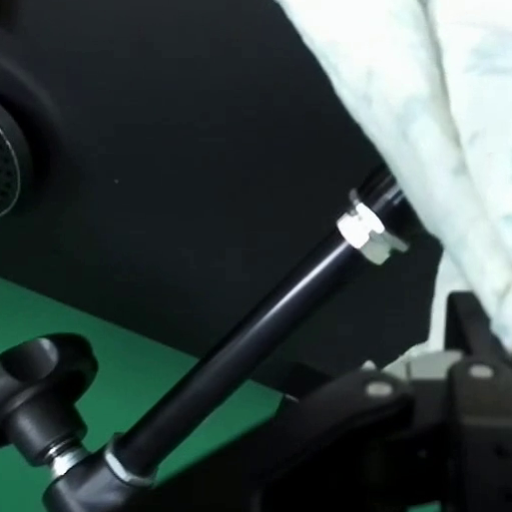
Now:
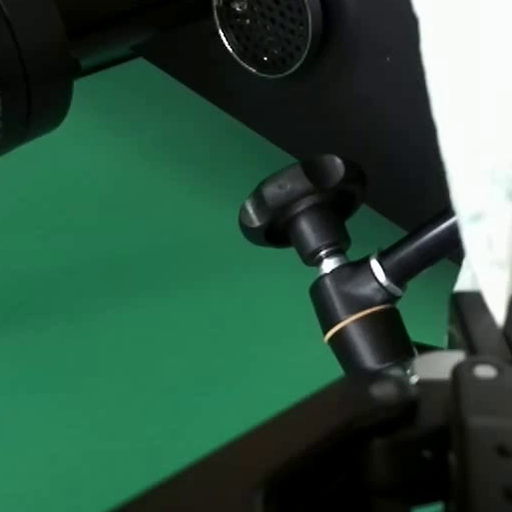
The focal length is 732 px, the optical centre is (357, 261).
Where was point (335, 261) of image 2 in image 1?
[70, 459]
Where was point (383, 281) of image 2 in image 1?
[124, 476]
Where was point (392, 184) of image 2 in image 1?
[152, 307]
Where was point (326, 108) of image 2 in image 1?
[61, 239]
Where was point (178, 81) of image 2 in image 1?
out of view
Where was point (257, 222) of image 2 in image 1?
out of view
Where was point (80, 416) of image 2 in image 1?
out of view
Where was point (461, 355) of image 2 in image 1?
on the gripper
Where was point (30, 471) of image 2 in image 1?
out of view
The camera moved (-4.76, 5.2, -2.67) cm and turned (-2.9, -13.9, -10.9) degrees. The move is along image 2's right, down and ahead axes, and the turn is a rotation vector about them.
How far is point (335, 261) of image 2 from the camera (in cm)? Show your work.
Same point in image 1: (70, 459)
Lens distortion: small
Corrected for the turn = (70, 459) rotated by (2.9, 13.9, 10.9) degrees = (236, 371)
Shift in y = 371 − 261 = 110 px
Pixels from centre = 371 − 261 = 110 px
Depth = (focal length × move down − pixels from centre × move ahead) / shift = (732 × 5.2 − 110 × (-2.67)) / 110 = (3806.4 − (-293.7)) / 110 = 4100.1 / 110 = 37.3 cm
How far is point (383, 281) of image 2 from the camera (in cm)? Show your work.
Same point in image 1: (124, 476)
Lens distortion: small
Corrected for the turn = (124, 476) rotated by (2.9, 13.9, 10.9) degrees = (279, 398)
Shift in y = 398 − 281 = 117 px
Pixels from centre = 398 − 261 = 137 px
Depth = (focal length × move down − pixels from centre × move ahead) / shift = (732 × 5.2 − 137 × (-2.67)) / 117 = (3806.4 − (-365.79)) / 117 = 4172.19 / 117 = 35.7 cm
